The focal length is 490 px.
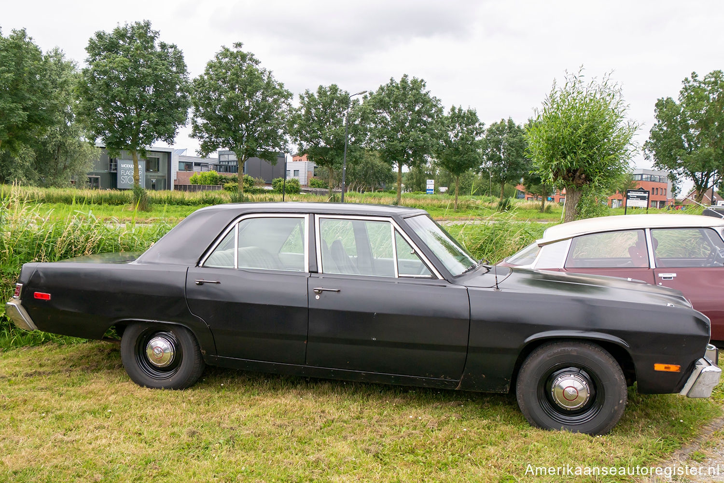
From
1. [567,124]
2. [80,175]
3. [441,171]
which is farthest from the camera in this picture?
[441,171]

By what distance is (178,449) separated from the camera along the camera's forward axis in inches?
123

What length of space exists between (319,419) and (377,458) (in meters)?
0.66

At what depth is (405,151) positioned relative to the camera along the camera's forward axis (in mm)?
34562

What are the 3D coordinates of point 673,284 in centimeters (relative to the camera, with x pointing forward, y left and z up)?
(490, -312, -44)

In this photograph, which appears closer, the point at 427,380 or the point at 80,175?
the point at 427,380

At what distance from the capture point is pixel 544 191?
39281 mm

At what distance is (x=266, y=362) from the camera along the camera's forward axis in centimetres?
380

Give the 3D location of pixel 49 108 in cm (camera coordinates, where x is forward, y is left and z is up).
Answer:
(2920, 1862, 795)

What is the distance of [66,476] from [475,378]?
2.60 m

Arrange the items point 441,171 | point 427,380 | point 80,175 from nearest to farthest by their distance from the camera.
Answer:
point 427,380 < point 80,175 < point 441,171

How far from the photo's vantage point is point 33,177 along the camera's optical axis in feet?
125

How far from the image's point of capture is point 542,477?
2855mm

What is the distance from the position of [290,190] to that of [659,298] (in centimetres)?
5146

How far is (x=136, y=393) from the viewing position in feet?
12.9

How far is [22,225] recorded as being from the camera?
598 centimetres

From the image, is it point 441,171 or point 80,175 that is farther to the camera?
point 441,171

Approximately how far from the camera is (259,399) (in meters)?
3.89

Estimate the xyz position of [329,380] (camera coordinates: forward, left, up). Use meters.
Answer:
(4.33, 0.29, -1.23)

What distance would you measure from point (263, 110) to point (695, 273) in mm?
31696

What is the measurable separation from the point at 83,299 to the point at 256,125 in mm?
31366

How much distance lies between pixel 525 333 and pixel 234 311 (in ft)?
7.00

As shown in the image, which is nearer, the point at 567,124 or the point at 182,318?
the point at 182,318
